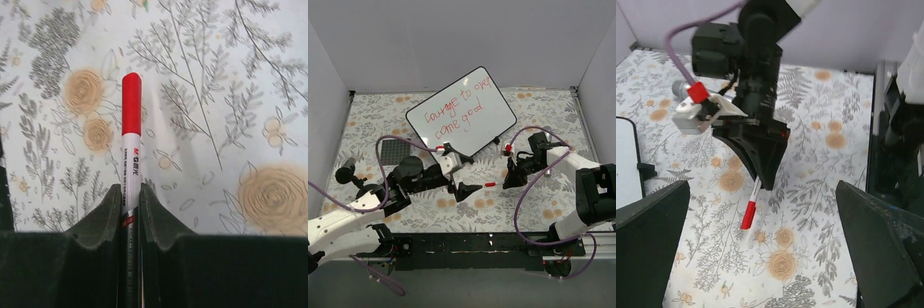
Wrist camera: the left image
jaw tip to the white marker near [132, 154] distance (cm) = 2.7
